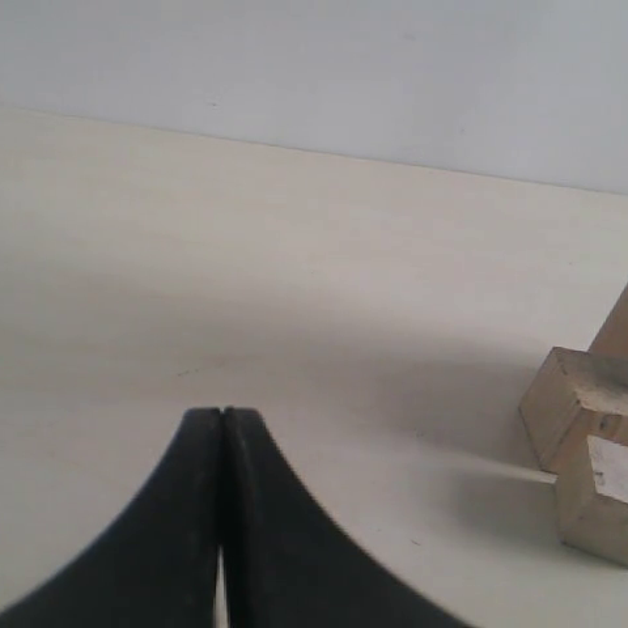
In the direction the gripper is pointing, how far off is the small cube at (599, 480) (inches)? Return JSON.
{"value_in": 5.9}
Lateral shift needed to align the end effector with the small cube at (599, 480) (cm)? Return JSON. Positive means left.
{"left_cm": -17.3}
